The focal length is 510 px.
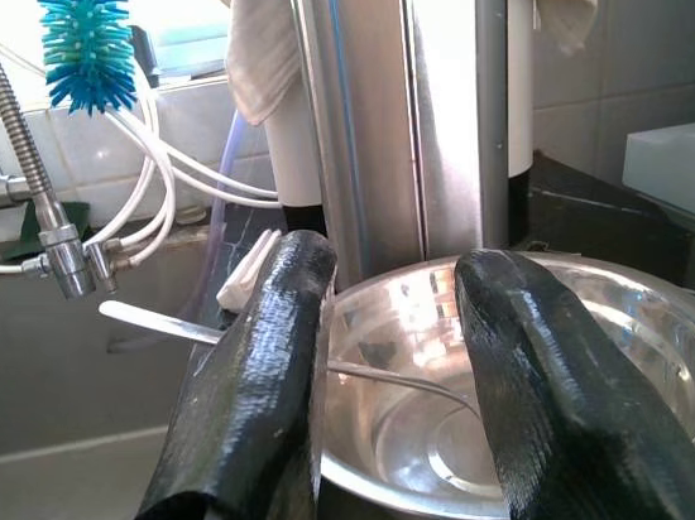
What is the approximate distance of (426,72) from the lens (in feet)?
0.828

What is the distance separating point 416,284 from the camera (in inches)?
9.22

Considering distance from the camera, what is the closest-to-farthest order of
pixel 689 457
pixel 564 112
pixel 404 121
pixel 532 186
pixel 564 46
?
pixel 689 457
pixel 404 121
pixel 564 46
pixel 532 186
pixel 564 112

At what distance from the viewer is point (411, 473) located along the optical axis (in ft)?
0.625

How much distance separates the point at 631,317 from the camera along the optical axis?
190 millimetres

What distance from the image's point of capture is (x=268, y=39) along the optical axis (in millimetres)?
340

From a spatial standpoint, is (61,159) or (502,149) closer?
(502,149)

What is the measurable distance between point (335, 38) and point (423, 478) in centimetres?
20.5

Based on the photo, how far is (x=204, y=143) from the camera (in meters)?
0.503

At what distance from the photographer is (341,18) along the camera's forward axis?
24.4 cm

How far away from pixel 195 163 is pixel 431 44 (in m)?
0.261

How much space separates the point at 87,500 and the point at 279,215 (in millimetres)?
346

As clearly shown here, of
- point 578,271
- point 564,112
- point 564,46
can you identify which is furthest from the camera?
point 564,112

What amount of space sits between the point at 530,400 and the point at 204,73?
0.541 metres

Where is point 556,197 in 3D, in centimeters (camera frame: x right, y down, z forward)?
(17.8, -5.4, 43.0)

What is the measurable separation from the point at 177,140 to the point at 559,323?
1.635 feet

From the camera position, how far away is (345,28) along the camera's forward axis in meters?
0.246

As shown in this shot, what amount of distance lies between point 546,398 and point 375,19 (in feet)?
0.740

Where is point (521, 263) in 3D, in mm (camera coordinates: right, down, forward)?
(29, 0, 85)

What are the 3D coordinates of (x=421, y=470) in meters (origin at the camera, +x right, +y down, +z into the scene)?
(0.028, 0.080, 0.191)

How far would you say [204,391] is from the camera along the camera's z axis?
0.059 meters

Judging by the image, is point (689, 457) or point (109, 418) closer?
point (689, 457)

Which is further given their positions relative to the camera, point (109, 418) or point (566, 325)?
point (109, 418)
